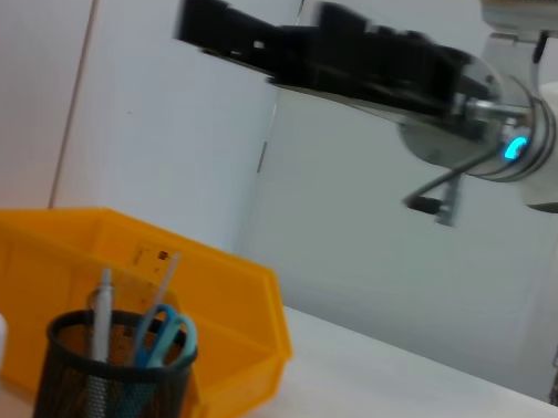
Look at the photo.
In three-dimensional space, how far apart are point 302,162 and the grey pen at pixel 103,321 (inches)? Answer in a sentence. A straight line from point 302,162 to the grey pen at pixel 103,321 would be 21.1 inches long.
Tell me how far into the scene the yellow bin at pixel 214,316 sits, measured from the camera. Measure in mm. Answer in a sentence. In camera coordinates, the yellow bin at pixel 214,316 has a depth of 558 millimetres.
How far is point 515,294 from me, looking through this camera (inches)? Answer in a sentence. The depth of point 515,294 is 32.1 inches.
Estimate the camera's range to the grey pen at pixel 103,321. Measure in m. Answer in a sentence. From the lens, the grey pen at pixel 103,321 is about 0.390 metres away.
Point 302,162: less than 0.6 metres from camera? no
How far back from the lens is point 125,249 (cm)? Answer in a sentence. The z-distance from the camera to point 125,249 is 59.7 centimetres.
